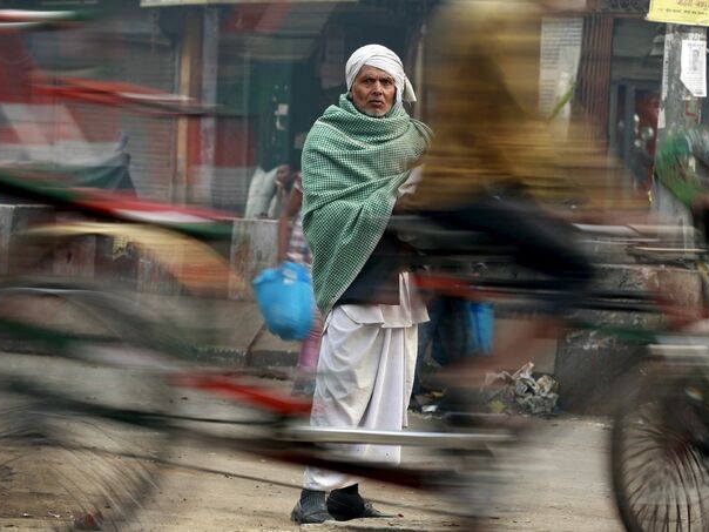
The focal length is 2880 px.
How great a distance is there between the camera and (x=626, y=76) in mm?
24254

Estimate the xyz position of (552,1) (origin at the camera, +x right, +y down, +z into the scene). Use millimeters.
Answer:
(392, -523, 5695)

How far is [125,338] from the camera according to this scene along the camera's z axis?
6.29 meters

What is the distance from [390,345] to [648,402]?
1877mm

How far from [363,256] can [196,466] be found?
152 centimetres

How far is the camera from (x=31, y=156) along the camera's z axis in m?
6.31

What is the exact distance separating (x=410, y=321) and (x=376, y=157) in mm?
840

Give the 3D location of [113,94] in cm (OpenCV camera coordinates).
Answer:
(-53, -37, 627)

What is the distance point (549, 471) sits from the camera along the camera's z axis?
10.1 m

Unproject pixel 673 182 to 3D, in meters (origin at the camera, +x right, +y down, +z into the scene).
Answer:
(0.94, -0.25, 8.51)

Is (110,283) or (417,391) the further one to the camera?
(417,391)

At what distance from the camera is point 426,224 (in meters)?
6.20

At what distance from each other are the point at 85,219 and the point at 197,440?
55cm

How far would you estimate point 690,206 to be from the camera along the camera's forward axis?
8.20m

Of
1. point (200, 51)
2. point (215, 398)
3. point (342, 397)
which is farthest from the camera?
point (200, 51)

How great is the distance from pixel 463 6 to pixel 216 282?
3.04ft

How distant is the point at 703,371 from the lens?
7.06 meters

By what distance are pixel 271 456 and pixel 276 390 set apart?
243mm

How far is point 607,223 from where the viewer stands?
6.37 m

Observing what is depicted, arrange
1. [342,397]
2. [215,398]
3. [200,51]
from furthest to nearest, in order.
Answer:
1. [200,51]
2. [342,397]
3. [215,398]

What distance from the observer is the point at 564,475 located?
11215mm

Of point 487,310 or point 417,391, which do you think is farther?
point 417,391
